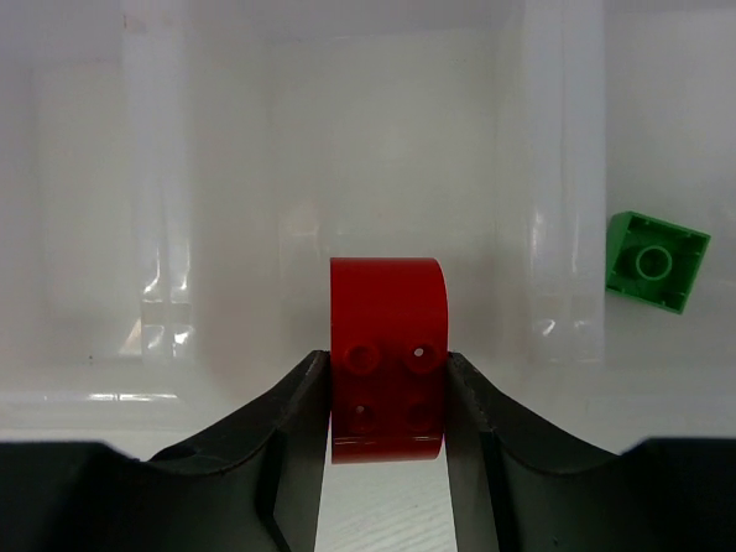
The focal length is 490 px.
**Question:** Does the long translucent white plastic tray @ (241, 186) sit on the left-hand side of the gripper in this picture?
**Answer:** yes

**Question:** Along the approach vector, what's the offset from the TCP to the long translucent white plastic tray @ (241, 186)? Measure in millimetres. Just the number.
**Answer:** 73

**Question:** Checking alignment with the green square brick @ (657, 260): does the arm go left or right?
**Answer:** right

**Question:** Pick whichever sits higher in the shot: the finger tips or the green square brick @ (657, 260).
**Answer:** the green square brick @ (657, 260)

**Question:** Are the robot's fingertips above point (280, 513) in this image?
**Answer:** yes

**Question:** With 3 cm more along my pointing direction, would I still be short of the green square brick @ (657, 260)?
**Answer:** yes

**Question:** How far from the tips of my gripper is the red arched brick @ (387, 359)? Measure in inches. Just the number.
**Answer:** 0.8

